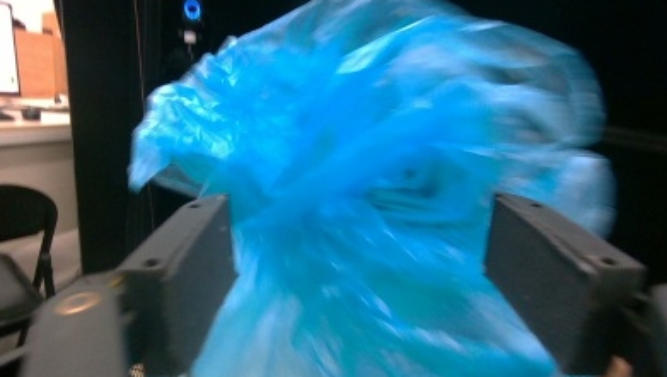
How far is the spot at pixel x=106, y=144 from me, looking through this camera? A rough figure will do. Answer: 138 centimetres.
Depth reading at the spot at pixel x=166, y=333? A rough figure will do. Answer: 7 centimetres.
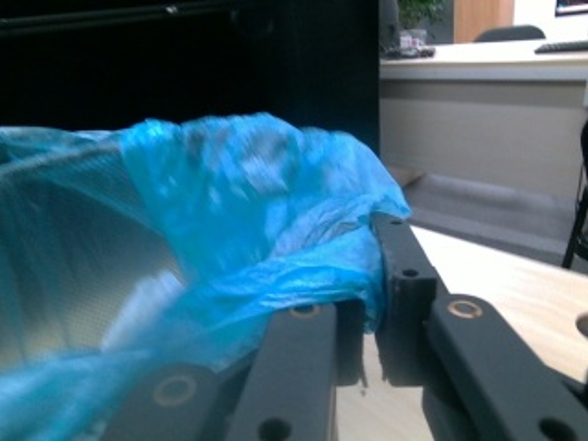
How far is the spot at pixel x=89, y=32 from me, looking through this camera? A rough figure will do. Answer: 126 centimetres.
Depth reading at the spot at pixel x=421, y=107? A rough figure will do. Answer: 182 centimetres.
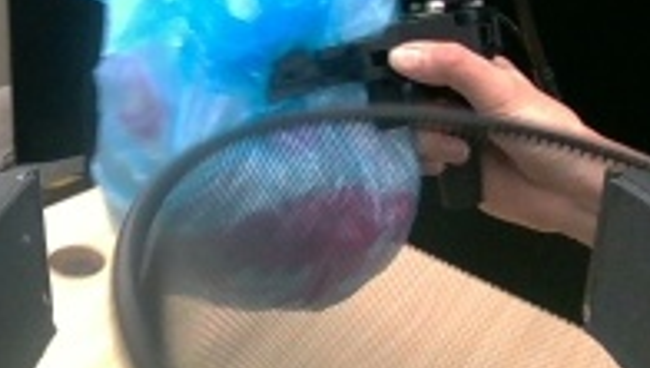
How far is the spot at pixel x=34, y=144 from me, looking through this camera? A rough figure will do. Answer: 171 centimetres.
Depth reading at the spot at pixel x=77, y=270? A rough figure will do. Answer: 60 centimetres.
